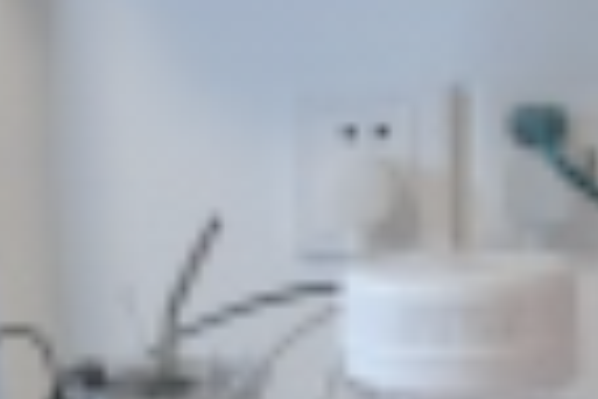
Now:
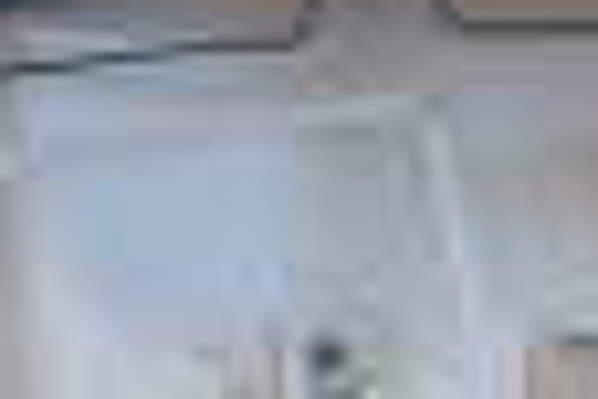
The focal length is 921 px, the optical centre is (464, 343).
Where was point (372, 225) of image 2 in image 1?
out of view
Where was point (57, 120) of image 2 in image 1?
out of view
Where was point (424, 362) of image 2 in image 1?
out of view
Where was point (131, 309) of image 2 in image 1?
[232, 69]
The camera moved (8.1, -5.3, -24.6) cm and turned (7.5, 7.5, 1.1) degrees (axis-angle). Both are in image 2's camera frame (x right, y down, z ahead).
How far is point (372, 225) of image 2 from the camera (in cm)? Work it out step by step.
Same point in image 1: out of view, so can't triangulate
Depth ≈ 68.5 cm
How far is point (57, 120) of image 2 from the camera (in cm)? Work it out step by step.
Same point in image 1: out of view, so can't triangulate
Depth ≈ 67.8 cm
